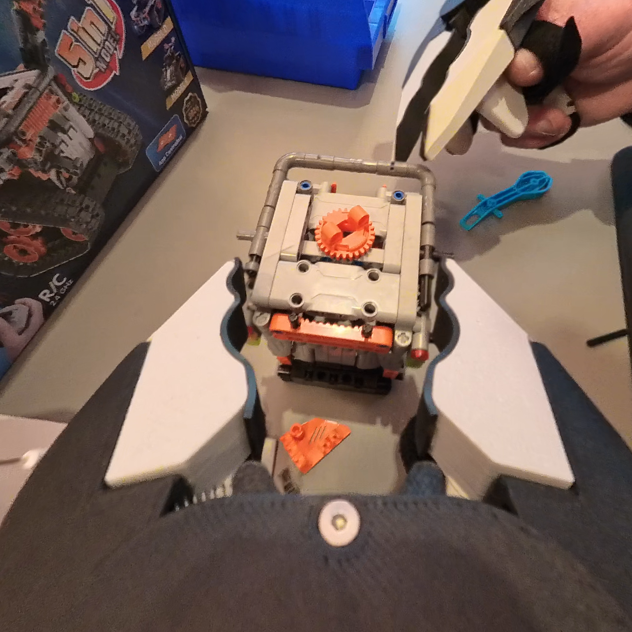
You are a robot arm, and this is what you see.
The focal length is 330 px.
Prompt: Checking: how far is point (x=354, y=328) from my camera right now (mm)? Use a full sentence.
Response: The camera sees point (x=354, y=328) at a depth of 140 millimeters.

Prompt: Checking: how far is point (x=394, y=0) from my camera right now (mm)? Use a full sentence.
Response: The camera sees point (x=394, y=0) at a depth of 349 millimeters.

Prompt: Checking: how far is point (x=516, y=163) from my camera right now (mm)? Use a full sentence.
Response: The camera sees point (x=516, y=163) at a depth of 293 millimeters.

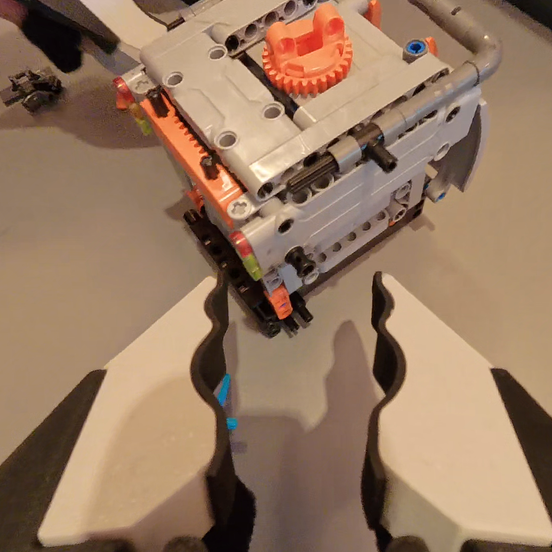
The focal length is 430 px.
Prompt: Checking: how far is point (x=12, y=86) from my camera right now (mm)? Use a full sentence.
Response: The camera sees point (x=12, y=86) at a depth of 316 millimeters.

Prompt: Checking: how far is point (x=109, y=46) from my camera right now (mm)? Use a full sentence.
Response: The camera sees point (x=109, y=46) at a depth of 205 millimeters.

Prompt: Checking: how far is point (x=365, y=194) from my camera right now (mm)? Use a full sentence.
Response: The camera sees point (x=365, y=194) at a depth of 148 millimeters.

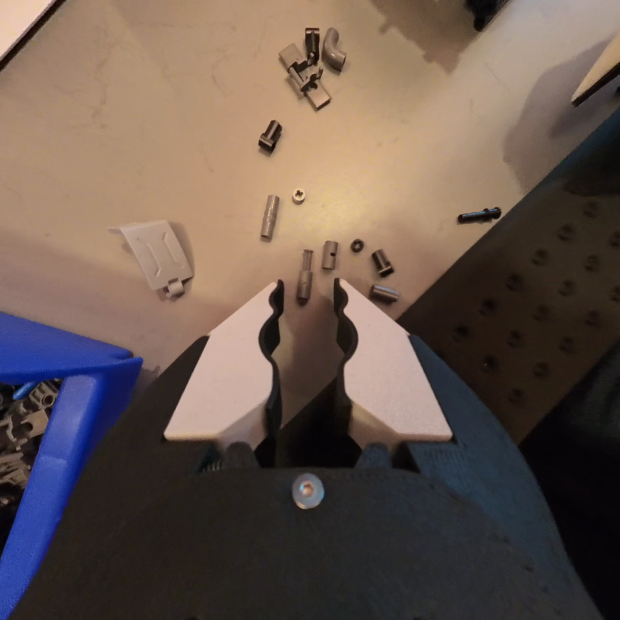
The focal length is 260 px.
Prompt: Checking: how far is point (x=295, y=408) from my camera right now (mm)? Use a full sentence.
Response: The camera sees point (x=295, y=408) at a depth of 159 millimeters.

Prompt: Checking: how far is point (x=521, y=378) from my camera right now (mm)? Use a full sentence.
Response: The camera sees point (x=521, y=378) at a depth of 148 millimeters.

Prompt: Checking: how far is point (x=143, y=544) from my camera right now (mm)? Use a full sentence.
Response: The camera sees point (x=143, y=544) at a depth of 43 millimeters.

